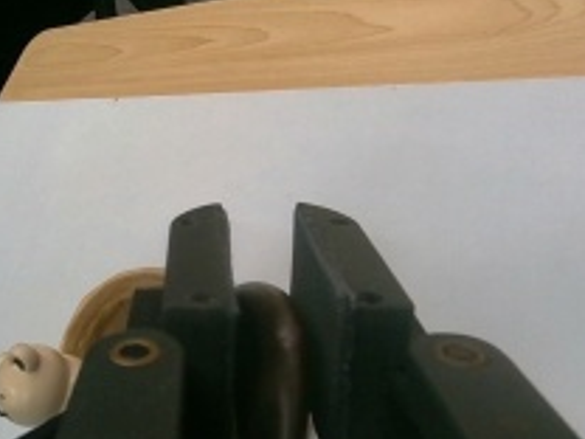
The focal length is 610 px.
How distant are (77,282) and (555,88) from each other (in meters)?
0.260

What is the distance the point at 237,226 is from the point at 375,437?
233 mm

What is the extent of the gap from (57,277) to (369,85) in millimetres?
212

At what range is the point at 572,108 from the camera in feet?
0.851

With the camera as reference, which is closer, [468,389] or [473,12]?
[468,389]

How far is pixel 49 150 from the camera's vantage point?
420mm

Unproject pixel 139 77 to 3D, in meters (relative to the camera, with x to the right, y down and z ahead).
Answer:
(-0.114, -0.106, 0.445)

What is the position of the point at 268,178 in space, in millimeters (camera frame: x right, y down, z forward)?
(-13, -21, 315)

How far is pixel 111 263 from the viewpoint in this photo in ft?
1.113

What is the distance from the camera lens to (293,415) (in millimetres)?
82

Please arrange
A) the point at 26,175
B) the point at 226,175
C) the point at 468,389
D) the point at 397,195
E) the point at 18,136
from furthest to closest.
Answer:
the point at 18,136 → the point at 26,175 → the point at 226,175 → the point at 397,195 → the point at 468,389

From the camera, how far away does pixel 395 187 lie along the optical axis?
279mm

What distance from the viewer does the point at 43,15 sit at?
50.71 inches

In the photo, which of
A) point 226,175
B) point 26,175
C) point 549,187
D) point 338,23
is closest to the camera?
point 549,187

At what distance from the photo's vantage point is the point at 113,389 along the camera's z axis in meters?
0.063

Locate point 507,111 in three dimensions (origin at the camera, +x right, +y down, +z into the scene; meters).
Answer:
(0.089, -0.045, 0.272)

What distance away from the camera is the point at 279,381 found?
0.083 metres

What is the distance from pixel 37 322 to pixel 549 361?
26.7 cm

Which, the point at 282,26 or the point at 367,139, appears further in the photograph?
the point at 282,26

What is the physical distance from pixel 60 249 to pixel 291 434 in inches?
12.58

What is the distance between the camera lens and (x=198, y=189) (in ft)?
1.097

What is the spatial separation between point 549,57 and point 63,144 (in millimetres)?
302

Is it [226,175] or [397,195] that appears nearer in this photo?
[397,195]
